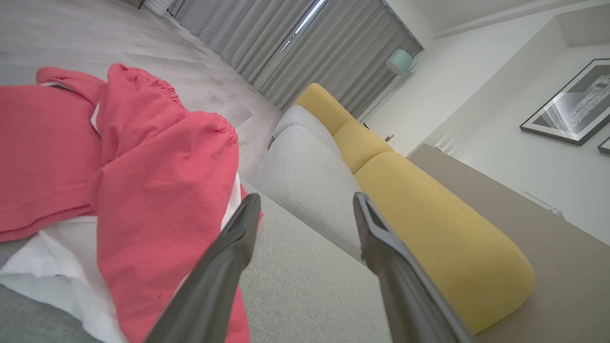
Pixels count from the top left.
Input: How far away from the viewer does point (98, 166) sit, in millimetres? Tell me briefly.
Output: The estimated depth of point (98, 166) from the camera is 171 millimetres.
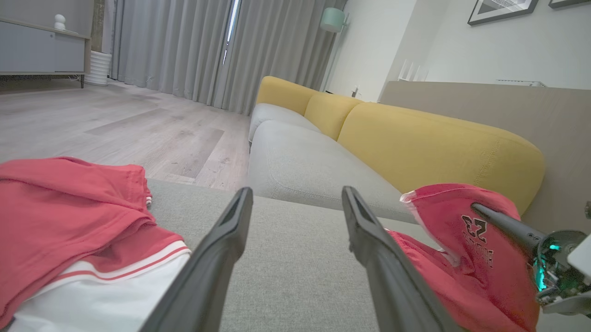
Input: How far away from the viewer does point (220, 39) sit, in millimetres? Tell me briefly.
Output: The estimated depth of point (220, 39) from the camera is 3097 millimetres.
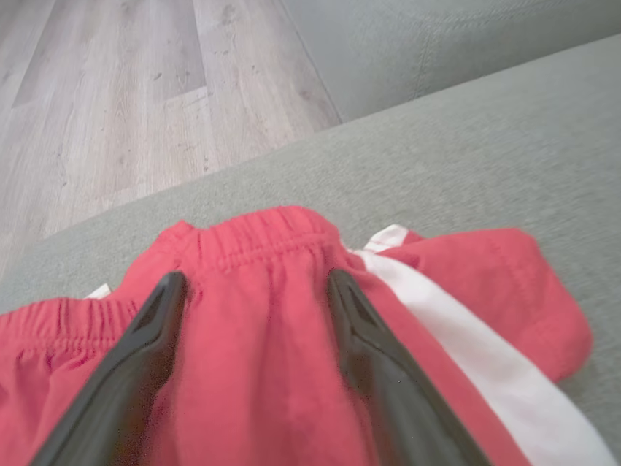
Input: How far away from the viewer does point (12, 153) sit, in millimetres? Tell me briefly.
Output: The estimated depth of point (12, 153) from the camera is 973 millimetres.
